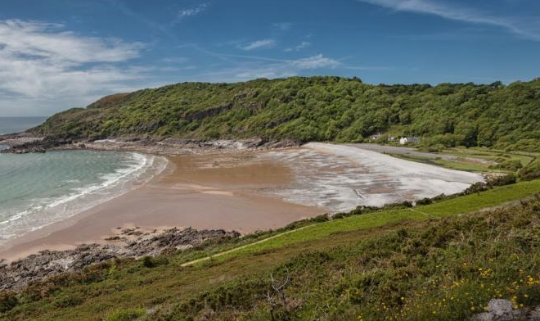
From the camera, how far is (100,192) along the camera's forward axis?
154 feet

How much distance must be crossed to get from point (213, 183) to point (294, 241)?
3183 cm

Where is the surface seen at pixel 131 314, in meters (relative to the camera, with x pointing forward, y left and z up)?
(12.81, 5.20, -5.76)

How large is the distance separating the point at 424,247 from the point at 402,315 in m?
5.54

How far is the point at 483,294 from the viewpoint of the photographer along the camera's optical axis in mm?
7629

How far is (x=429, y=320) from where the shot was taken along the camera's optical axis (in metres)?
7.15

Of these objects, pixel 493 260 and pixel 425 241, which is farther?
pixel 425 241

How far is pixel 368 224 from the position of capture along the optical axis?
2400 cm

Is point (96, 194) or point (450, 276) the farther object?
point (96, 194)

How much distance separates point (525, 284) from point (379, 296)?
10.6 feet

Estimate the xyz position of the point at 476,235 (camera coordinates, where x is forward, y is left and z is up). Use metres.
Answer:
(12.56, -6.68, -2.47)

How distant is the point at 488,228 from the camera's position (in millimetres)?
13058

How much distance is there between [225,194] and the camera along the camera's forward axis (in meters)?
45.3

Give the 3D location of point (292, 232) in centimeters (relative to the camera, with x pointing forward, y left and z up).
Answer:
(2538, -144, -511)

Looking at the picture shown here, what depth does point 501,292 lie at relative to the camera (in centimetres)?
742

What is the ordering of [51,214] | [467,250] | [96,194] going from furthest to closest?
[96,194] > [51,214] > [467,250]

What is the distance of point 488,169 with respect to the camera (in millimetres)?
55772

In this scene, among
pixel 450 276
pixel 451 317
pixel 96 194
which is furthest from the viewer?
pixel 96 194

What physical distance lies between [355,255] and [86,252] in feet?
72.5

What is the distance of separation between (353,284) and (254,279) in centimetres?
427

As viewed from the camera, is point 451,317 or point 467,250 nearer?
point 451,317

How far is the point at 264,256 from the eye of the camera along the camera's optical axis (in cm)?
1935

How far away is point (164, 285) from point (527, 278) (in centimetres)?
1457
